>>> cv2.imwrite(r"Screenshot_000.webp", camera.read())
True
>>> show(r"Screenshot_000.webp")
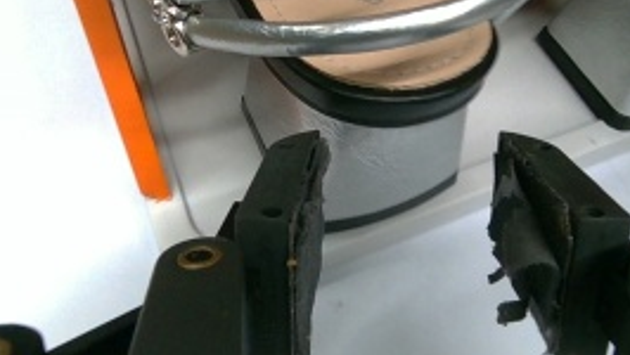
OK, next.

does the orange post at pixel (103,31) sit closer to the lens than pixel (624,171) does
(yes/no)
yes
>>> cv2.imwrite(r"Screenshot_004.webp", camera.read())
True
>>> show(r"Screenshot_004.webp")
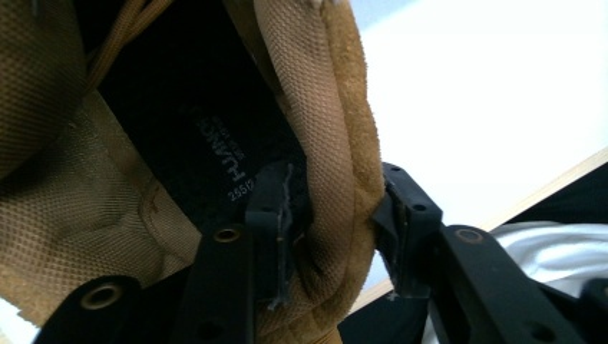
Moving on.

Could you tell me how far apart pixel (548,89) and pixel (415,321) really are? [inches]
It comes to 9.8 inches.
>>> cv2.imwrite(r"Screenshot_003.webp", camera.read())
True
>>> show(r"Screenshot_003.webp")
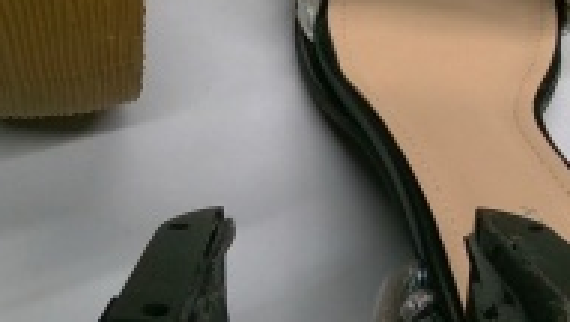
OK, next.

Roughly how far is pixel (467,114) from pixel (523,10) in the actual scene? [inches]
Around 2.5 inches, point to point.
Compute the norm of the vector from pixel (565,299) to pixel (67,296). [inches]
I'd say 4.4 inches.
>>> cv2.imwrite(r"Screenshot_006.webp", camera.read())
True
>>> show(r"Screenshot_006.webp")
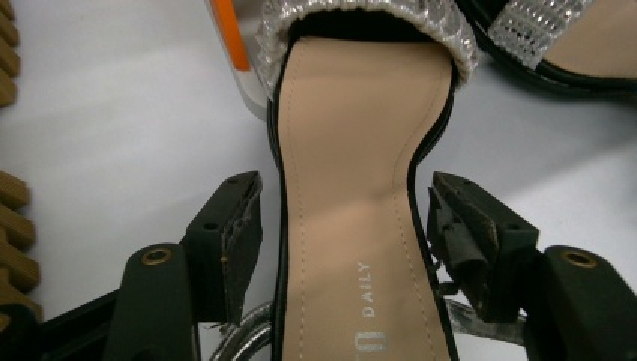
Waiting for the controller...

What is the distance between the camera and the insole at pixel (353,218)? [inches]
It's 4.2 inches away.
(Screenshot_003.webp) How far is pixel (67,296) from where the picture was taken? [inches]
Estimated at 5.8 inches.
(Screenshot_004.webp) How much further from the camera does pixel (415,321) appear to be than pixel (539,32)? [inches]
My estimate is 4.3 inches.
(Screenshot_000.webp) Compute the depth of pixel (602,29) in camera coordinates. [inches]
6.1 inches or so.
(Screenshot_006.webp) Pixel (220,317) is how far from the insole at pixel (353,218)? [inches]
Straight line: 2.1 inches.
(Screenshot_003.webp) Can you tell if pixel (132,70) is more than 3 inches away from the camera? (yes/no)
yes
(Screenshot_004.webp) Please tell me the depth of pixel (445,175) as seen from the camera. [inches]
Estimated at 8.9 inches.
